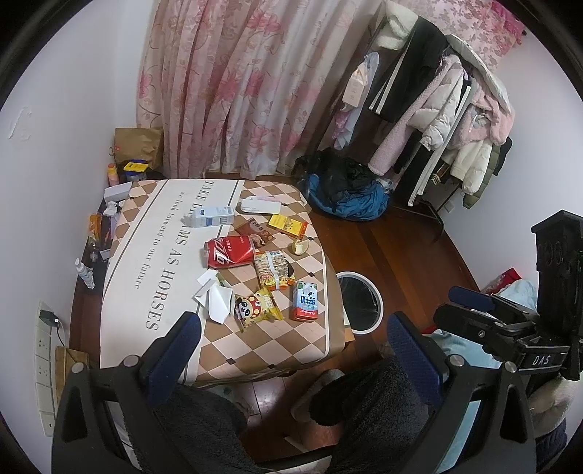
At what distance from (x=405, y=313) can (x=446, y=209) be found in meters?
1.299

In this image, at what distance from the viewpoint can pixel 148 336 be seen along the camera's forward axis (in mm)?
340

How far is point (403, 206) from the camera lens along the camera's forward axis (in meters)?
1.778

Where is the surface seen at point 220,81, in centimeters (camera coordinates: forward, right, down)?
(79.8, -34.0, -78.0)

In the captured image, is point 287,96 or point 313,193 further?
point 313,193

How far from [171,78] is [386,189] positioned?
55.39 inches

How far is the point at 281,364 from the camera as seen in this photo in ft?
1.314

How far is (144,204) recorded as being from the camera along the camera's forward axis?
1.691 feet

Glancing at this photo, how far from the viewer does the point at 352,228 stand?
1428mm

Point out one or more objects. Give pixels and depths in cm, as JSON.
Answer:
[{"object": "noodle packet", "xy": [273, 269], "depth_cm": 51.3}, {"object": "red cola can", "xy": [229, 251], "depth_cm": 47.0}, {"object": "clothes rack", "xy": [437, 102], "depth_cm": 79.1}, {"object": "white-rimmed bin", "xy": [359, 300], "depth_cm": 86.5}, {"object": "low checkered table", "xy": [284, 342], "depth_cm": 42.8}, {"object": "yellow box", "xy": [288, 225], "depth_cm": 61.6}]

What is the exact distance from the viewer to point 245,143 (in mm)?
1222

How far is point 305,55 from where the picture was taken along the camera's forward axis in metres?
0.844

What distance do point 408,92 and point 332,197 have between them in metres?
0.773

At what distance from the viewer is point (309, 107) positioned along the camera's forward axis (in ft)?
3.692

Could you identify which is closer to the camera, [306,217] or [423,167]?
[306,217]

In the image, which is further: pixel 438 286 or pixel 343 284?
pixel 438 286

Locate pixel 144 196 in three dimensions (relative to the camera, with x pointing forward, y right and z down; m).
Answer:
(0.532, -0.429, -0.148)

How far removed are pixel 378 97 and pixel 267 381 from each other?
1.424 metres
